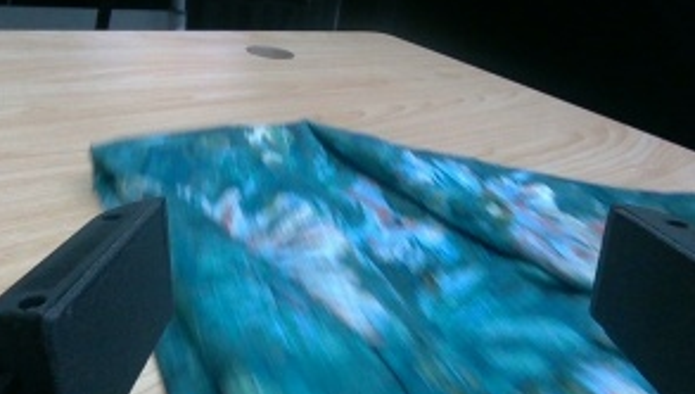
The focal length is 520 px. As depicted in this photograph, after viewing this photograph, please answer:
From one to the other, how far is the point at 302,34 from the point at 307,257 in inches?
18.21

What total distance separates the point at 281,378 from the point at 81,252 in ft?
0.334

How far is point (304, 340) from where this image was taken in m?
0.175

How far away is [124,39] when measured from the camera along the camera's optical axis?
47.0 cm

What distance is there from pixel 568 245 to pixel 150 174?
0.210m

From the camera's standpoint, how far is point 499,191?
0.307 m

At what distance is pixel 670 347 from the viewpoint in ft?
0.259

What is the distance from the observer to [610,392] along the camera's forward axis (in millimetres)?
182

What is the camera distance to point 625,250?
8.9 centimetres

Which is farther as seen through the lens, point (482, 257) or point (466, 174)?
point (466, 174)

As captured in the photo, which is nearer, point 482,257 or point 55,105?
point 482,257

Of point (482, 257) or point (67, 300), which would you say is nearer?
point (67, 300)

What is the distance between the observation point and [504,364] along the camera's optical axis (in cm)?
18.7

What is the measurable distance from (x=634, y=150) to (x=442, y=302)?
0.328 meters

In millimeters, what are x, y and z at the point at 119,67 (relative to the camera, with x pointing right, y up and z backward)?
(-181, 103, -396)

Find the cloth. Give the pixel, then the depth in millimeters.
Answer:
(397,255), 231 millimeters

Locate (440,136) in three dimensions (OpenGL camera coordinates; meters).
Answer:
(0.069, 0.046, -0.389)

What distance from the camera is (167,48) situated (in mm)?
464
